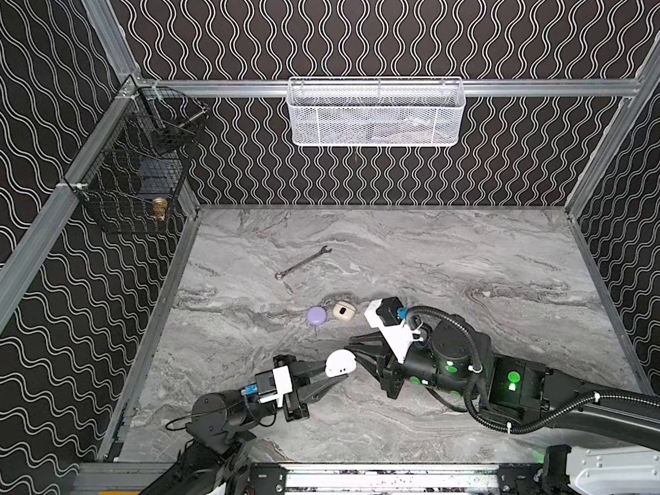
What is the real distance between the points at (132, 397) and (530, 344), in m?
0.93
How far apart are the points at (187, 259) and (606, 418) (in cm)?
102.6
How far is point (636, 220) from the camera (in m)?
0.96
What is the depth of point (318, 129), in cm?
90.3
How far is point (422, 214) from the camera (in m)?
1.21
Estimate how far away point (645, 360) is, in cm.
94.4
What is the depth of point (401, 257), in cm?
111.5
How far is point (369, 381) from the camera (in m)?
0.90
